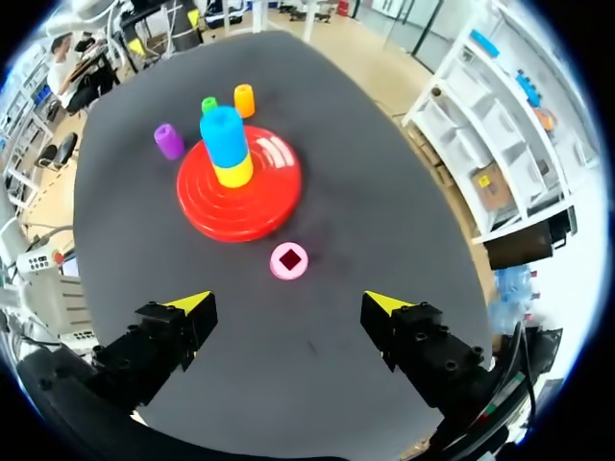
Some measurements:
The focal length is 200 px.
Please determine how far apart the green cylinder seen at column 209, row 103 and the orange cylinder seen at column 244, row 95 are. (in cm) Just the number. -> 5.5
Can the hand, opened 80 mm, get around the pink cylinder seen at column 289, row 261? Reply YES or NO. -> YES.
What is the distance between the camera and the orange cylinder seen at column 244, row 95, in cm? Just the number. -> 26.1
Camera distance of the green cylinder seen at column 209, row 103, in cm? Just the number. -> 24.7
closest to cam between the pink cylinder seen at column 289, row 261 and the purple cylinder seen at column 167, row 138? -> pink cylinder
